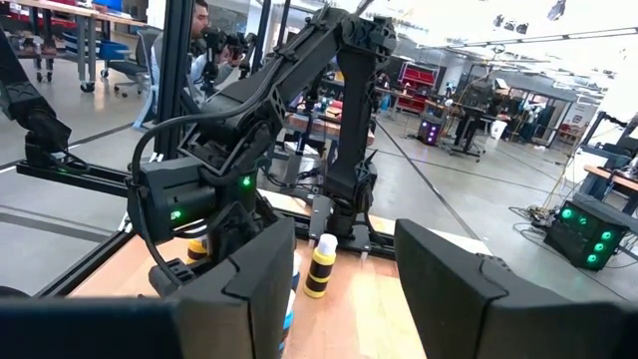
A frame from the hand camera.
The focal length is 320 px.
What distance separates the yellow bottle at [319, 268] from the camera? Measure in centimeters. 48.4 cm
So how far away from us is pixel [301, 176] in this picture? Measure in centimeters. 297.3 cm
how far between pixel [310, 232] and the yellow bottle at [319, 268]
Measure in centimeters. 15.7 cm
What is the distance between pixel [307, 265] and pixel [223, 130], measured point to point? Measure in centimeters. 33.3 cm
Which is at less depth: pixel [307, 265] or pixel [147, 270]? Pixel [147, 270]
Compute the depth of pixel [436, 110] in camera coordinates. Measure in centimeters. 571.0 cm
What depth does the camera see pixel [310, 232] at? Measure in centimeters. 63.8 cm
